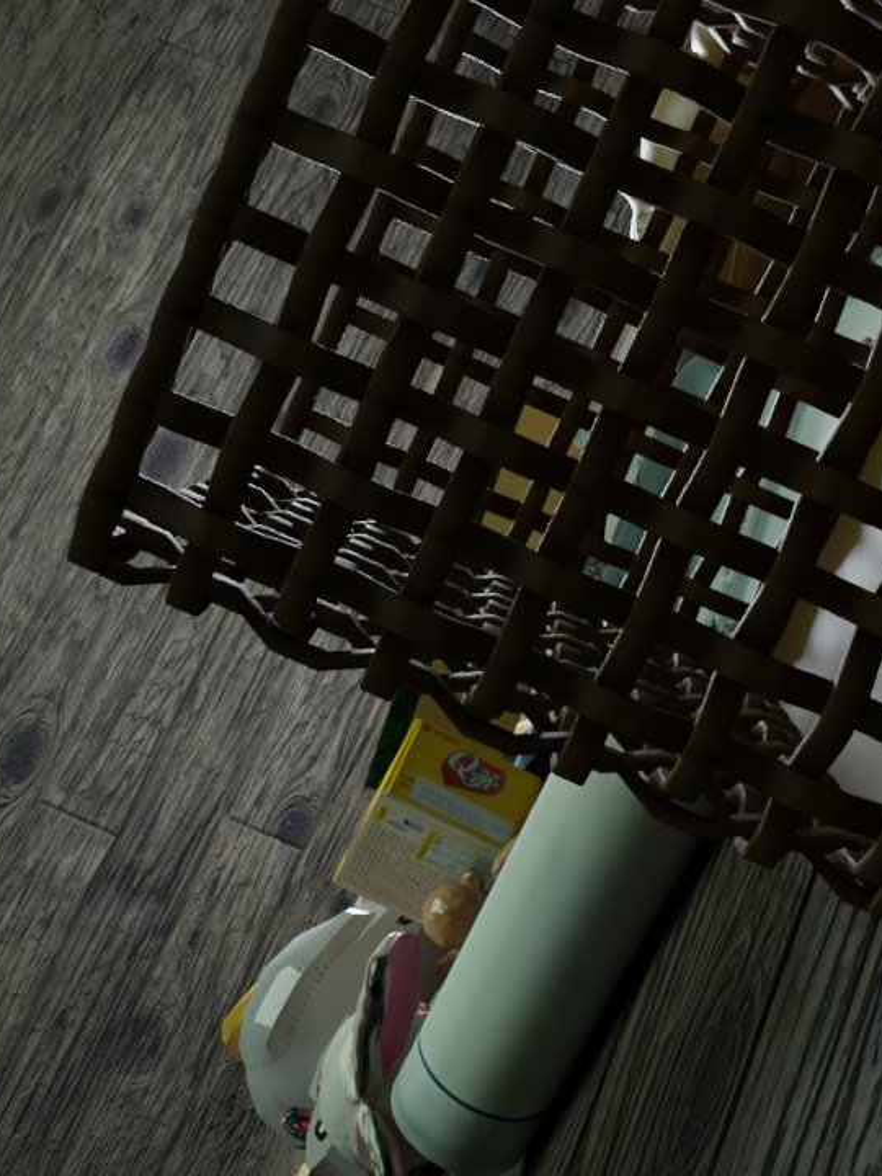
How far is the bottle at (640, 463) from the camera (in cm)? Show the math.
Opposite edges: (685, 369), (607, 540)
Physical span parallel to the image plane ≈ 12.6 cm
Apparent span = sqrt((685 - 607)^2 + (540 - 369)^2) = 188 px
Focal length ≈ 1500 px
Distance = focal length * physical span / apparent span = 1500 * 12.6 / 188 = 100.5 cm
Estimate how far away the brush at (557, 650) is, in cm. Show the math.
Opposite edges: (573, 616), (536, 726)
Physical span parallel to the image plane ≈ 10.2 cm
Apparent span = sqrt((573 - 536)^2 + (726 - 616)^2) = 116 px
Distance = focal length * physical span / apparent span = 1500 * 10.2 / 116 = 131.9 cm
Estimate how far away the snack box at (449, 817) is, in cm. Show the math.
Opposite edges: (481, 744), (393, 911)
Physical span parallel to the image plane ≈ 11.0 cm
Apparent span = sqrt((481 - 393)^2 + (911 - 744)^2) = 189 px
Distance = focal length * physical span / apparent span = 1500 * 11.0 / 189 = 87.3 cm
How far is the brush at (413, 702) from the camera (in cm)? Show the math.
Opposite edges: (547, 415), (374, 788)
Physical span parallel to the image plane ≈ 27.2 cm
Apparent span = sqrt((547 - 374)^2 + (788 - 415)^2) = 411 px
Distance = focal length * physical span / apparent span = 1500 * 27.2 / 411 = 99.3 cm
